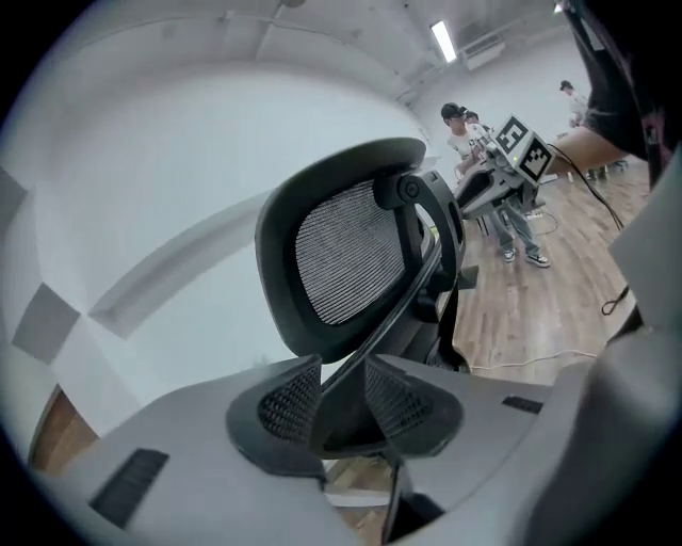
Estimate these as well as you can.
### Need depth of the spot at pixel column 358, row 125 from the camera. Measure in centimetres. Answer in a sentence.
The spot at pixel column 358, row 125 appears at a camera distance of 135.2 centimetres.

### Depth reading at the spot at pixel column 477, row 349? Measure in centimetres. Answer in a sentence.
In camera coordinates, the spot at pixel column 477, row 349 has a depth of 88.6 centimetres.

### Give me the depth of the spot at pixel column 230, row 150. Measure in centimetres. Answer in a sentence.
The photo places the spot at pixel column 230, row 150 at a depth of 61.8 centimetres.

### the spot at pixel column 273, row 139 vs the spot at pixel column 253, row 195, which is further away
Answer in a sentence.
Of the pair the spot at pixel column 273, row 139 and the spot at pixel column 253, row 195, the one farther out is the spot at pixel column 273, row 139.

### What's the distance between the spot at pixel column 230, row 150 and the spot at pixel column 232, row 243? Measure in centimetres. Answer in a sentence.
The distance from the spot at pixel column 230, row 150 to the spot at pixel column 232, row 243 is 50.0 centimetres.

### Could you check which is nearer to the camera, the spot at pixel column 210, row 189 or the spot at pixel column 232, row 243? Answer in a sentence.
In this photo, of the spot at pixel column 210, row 189 and the spot at pixel column 232, row 243, the one closer to the camera is the spot at pixel column 210, row 189.

### Give the 3D distance separating the spot at pixel column 253, row 195 and the spot at pixel column 210, row 189. Measure in centimetres. Answer in a sentence.
In the real scene, the spot at pixel column 253, row 195 and the spot at pixel column 210, row 189 are separated by 20.2 centimetres, point to point.

